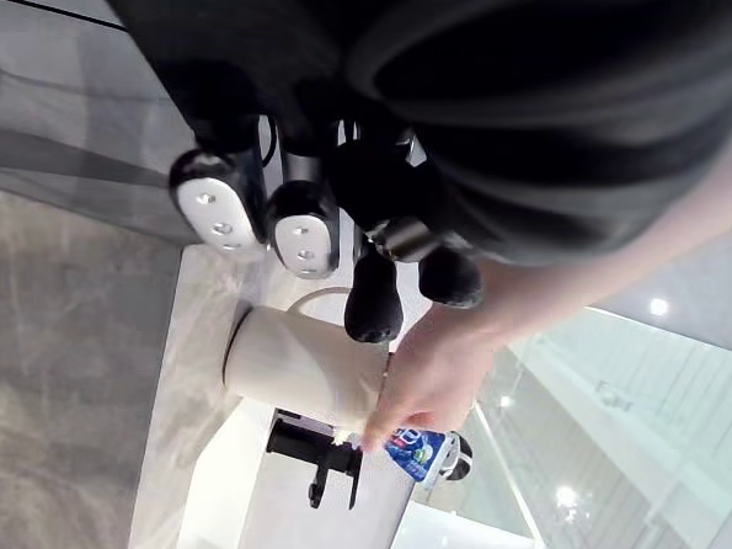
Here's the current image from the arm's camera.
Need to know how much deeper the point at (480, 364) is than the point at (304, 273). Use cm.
around 9.1cm
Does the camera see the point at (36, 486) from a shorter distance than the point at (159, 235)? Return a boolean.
false
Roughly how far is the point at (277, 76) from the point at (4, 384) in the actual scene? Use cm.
around 21.4cm
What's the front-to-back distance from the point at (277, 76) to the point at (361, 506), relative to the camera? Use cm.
around 69.7cm
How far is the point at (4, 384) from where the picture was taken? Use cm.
around 17.8cm
